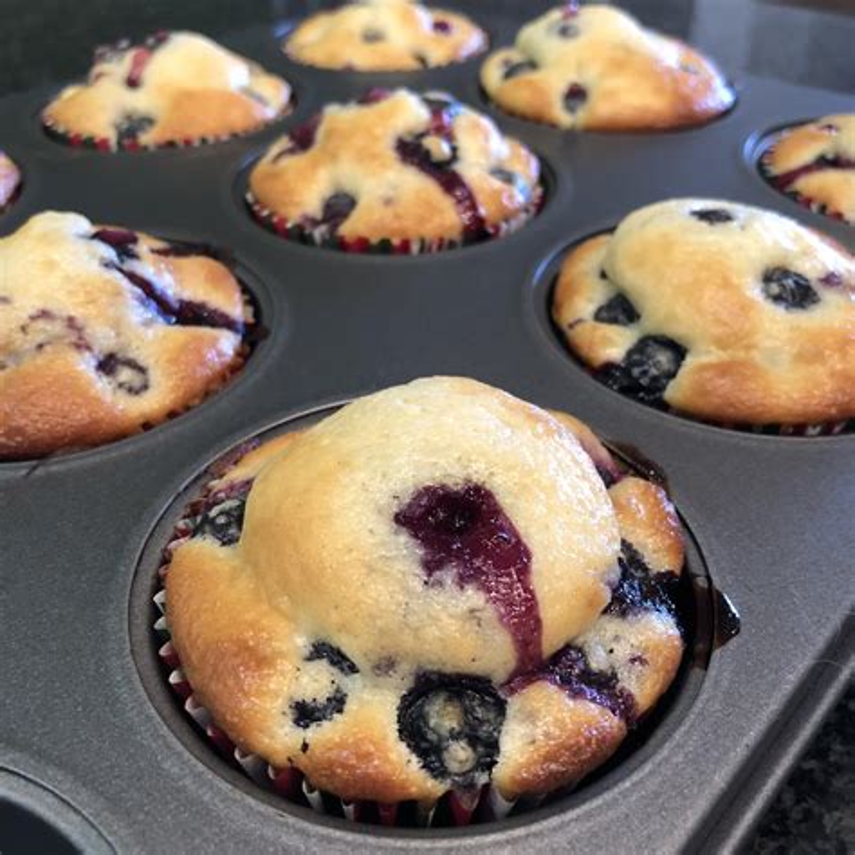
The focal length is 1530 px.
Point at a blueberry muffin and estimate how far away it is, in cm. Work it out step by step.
Location: (428, 597)
Edge pixels: (168, 605), (673, 590)
Span in pixels = √((673 - 168)² + (605 - 590)²) = 505 px
Actual span ≈ 6.2 cm
Distance = focal length · actual span / span in pixels = 1530 · 6.2 / 505 = 18.8 cm
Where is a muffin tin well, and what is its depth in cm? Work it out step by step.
Location: (228, 760)
Edge pixels: (136, 657), (704, 673)
Span in pixels = √((704 - 136)² + (673 - 657)²) = 568 px
Actual span ≈ 7.2 cm
Distance = focal length · actual span / span in pixels = 1530 · 7.2 / 568 = 19.4 cm
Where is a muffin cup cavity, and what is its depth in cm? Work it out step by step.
Location: (450, 803)
Edge pixels: (152, 652), (693, 700)
Span in pixels = √((693 - 152)² + (700 - 652)²) = 543 px
Actual span ≈ 6.7 cm
Distance = focal length · actual span / span in pixels = 1530 · 6.7 / 543 = 18.9 cm
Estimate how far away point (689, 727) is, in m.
0.183
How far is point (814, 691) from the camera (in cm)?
19.2
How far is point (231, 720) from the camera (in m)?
0.183
